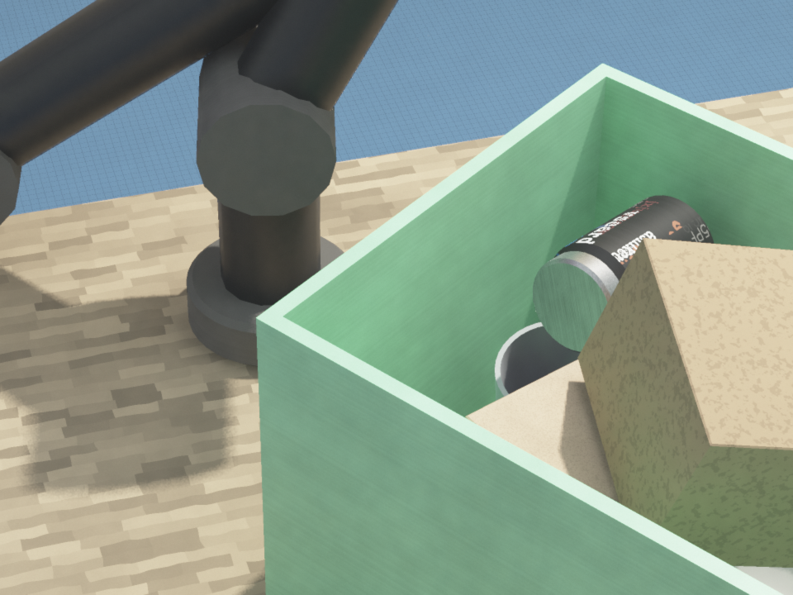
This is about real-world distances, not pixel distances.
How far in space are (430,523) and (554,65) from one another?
1.768m

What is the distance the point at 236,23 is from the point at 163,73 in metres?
0.067

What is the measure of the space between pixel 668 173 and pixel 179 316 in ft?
1.153

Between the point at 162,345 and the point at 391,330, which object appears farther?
the point at 162,345

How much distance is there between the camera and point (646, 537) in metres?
1.052

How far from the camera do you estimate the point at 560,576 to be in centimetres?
110.9

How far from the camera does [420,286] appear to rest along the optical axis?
4.157 feet

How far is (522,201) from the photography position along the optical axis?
1320 millimetres

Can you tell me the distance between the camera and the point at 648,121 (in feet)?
4.372

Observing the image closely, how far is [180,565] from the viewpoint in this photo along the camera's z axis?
4.385ft

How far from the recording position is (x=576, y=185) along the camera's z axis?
53.76 inches

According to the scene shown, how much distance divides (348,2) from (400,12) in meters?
1.648

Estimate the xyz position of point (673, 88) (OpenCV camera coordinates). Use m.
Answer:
(0.339, -0.256, 2.836)

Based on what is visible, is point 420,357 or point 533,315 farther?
point 533,315

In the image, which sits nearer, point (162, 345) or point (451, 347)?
point (451, 347)

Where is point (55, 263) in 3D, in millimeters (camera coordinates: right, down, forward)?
(-228, -23, 1549)

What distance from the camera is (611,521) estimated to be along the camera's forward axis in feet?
3.486

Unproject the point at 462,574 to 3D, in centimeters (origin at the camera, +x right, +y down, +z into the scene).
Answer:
(3.3, 13.9, 116.2)

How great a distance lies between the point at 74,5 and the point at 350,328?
1821 mm

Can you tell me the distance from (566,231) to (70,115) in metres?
0.317

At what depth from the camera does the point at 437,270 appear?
127.5 cm

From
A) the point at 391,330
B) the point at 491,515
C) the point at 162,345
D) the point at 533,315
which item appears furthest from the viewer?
the point at 162,345

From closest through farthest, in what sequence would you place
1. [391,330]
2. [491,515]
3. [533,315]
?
[491,515], [391,330], [533,315]
